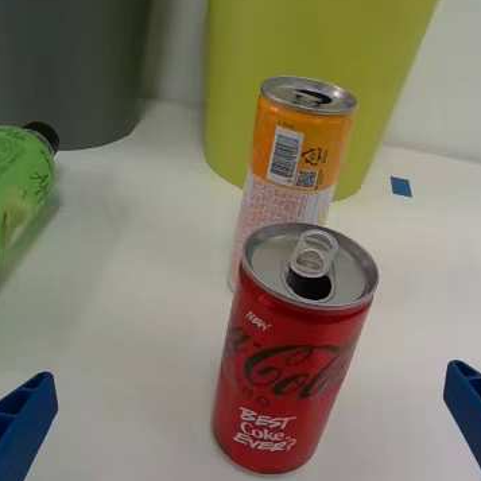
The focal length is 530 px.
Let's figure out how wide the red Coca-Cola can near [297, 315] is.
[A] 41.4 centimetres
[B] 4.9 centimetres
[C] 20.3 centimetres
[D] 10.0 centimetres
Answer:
B
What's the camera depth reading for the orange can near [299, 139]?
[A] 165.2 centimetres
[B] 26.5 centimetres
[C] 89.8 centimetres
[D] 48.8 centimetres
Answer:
B
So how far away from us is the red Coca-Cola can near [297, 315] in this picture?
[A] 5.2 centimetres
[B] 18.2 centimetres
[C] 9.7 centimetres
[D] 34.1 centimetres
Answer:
B
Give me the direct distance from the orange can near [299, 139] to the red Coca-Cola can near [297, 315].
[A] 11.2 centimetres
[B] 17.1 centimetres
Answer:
A
